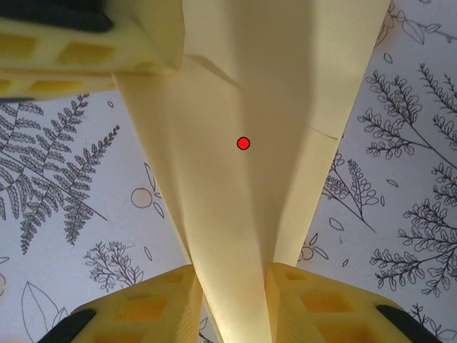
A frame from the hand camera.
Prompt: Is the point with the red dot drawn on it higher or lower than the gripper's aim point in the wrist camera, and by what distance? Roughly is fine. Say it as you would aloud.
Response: four centimetres up

